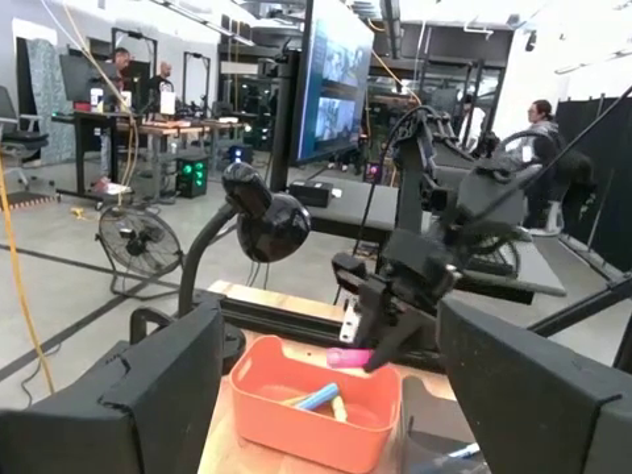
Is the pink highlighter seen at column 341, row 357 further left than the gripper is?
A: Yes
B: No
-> B
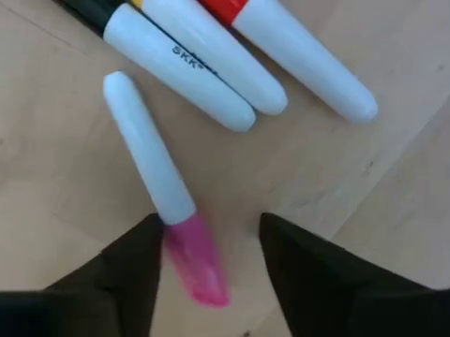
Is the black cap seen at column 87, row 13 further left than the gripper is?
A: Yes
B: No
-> A
